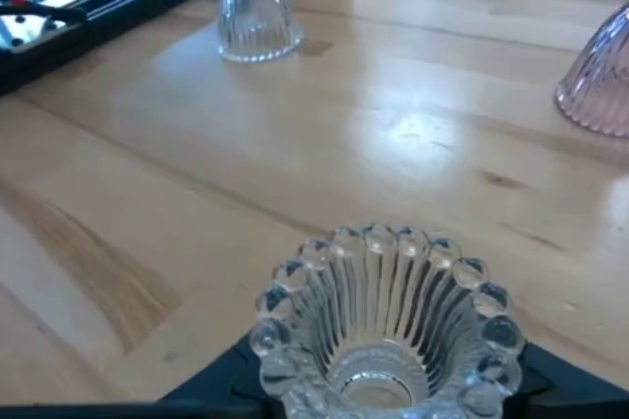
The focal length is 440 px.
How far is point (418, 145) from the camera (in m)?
0.232
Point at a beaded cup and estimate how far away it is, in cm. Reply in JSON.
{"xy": [375, 316], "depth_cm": 9.9}
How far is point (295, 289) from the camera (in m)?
0.084
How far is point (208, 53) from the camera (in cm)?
33.8
